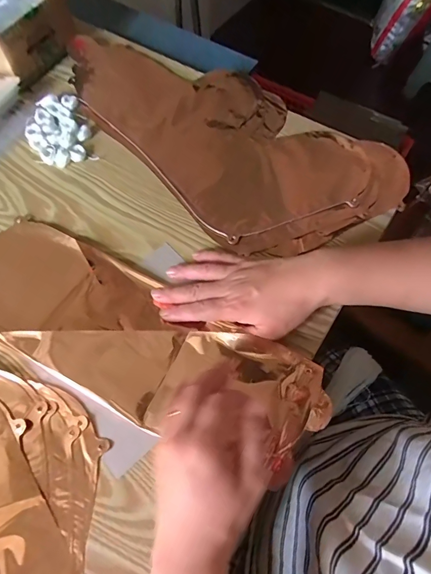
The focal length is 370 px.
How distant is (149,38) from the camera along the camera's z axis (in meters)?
0.64

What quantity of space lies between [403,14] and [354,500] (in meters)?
2.13

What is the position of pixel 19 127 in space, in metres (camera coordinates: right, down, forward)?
(-0.265, -0.214, 0.525)

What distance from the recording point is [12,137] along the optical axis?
51.6 centimetres

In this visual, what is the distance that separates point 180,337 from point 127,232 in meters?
0.15

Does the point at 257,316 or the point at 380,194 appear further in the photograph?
the point at 380,194

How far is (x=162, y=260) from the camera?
16.66 inches

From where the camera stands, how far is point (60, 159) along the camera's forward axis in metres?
0.49

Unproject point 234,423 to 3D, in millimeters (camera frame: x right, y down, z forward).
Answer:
(14, 98, 256)

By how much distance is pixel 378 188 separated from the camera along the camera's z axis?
0.47m

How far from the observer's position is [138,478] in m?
0.32

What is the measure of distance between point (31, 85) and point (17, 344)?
1.358 ft

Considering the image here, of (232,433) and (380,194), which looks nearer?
(232,433)

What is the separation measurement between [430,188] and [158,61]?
56.9 cm

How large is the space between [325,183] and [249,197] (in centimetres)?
9.9

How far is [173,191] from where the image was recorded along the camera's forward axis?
0.47 meters

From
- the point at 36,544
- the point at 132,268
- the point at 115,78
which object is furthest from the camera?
the point at 115,78

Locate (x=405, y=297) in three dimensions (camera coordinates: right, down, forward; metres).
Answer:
(0.177, 0.011, 0.342)

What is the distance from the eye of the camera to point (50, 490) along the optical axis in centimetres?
31.7

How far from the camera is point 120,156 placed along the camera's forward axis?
496 millimetres

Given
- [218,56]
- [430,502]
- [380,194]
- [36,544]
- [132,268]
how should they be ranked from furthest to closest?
1. [218,56]
2. [380,194]
3. [132,268]
4. [36,544]
5. [430,502]

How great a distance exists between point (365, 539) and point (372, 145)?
1.469 feet

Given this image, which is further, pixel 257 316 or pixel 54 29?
pixel 54 29
